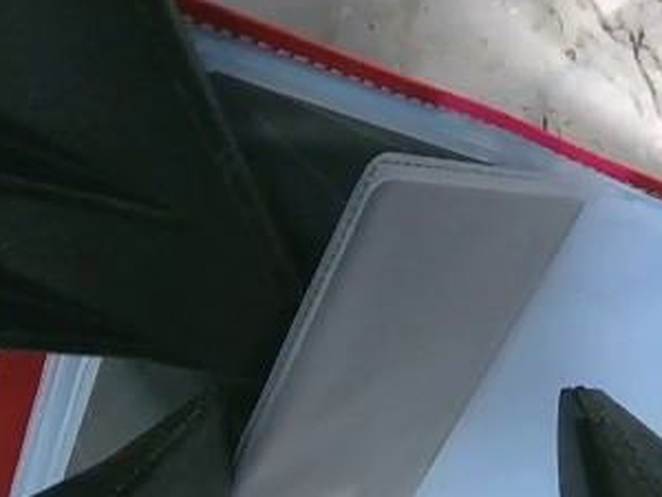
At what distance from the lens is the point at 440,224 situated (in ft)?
0.456

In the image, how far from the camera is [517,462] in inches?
7.24

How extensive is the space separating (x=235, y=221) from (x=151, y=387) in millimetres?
36

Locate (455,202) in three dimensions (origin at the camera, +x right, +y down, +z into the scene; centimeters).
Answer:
(2.0, -0.7, 13.8)

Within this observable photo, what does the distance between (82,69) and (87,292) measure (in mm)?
34

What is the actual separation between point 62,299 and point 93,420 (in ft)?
0.088

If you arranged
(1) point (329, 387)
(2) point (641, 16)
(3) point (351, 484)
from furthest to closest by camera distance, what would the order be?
(2) point (641, 16) → (3) point (351, 484) → (1) point (329, 387)

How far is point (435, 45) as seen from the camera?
19.8cm

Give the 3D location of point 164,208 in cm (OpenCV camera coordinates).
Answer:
(-2.3, -0.5, 12.6)

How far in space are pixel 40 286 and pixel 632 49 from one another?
0.133 meters

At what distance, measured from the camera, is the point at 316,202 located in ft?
0.452

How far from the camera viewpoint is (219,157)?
12.4cm

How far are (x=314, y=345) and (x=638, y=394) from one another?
0.262 ft

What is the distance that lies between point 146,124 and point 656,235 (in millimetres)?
97

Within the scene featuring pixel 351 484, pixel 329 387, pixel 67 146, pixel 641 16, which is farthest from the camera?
pixel 641 16

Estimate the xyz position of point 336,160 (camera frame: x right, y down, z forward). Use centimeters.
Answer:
(0.1, -1.4, 13.8)

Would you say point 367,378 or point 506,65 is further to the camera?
point 506,65

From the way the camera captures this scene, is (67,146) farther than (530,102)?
No

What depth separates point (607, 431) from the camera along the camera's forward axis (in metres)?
0.114

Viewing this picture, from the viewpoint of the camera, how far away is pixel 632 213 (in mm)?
158

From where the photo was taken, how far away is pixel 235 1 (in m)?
0.207

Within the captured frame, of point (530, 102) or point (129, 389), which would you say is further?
point (530, 102)

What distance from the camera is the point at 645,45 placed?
18.7 cm
